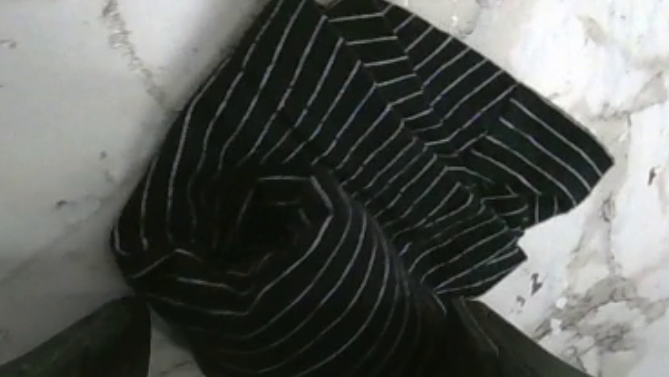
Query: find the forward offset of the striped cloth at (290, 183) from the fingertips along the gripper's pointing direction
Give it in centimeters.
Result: 2.0
